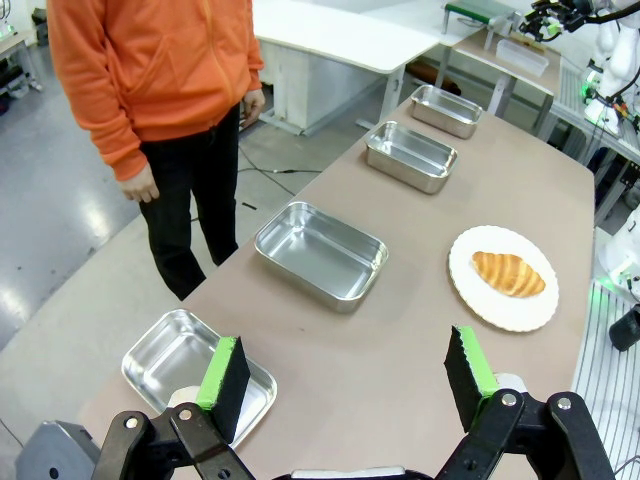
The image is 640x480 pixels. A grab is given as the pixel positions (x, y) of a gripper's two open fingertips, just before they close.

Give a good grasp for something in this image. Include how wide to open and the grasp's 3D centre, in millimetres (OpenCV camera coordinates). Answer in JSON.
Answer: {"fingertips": [[284, 296], [301, 269]], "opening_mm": 54, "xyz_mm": [-40, 54, 531]}

